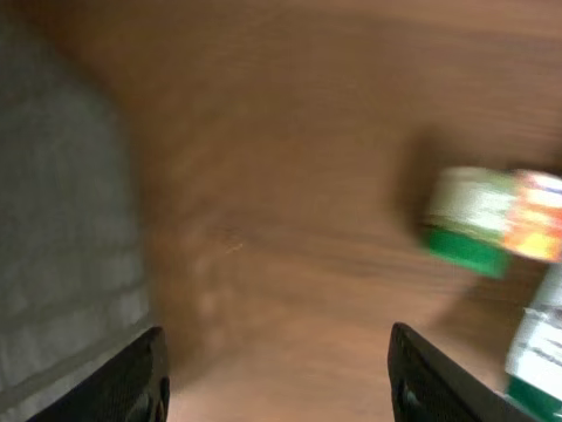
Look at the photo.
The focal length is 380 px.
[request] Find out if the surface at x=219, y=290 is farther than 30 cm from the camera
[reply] yes
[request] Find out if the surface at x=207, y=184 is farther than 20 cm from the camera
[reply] yes
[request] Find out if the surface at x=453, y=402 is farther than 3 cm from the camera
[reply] yes
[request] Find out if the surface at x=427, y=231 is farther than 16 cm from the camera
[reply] yes
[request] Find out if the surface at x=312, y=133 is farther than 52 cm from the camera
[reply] no
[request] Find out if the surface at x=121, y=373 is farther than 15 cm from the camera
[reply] no
